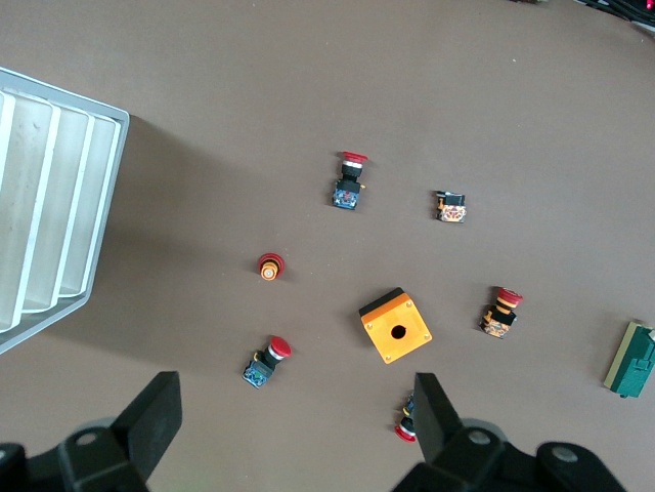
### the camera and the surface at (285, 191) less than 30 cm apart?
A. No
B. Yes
A

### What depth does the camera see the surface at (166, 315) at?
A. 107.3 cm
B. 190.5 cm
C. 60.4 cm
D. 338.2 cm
C

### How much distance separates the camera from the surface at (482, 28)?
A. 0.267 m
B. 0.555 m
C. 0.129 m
B

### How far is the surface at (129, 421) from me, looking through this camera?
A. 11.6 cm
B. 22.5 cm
A

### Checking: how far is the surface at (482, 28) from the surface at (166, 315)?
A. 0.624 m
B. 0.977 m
A

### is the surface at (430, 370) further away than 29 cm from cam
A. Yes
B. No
A

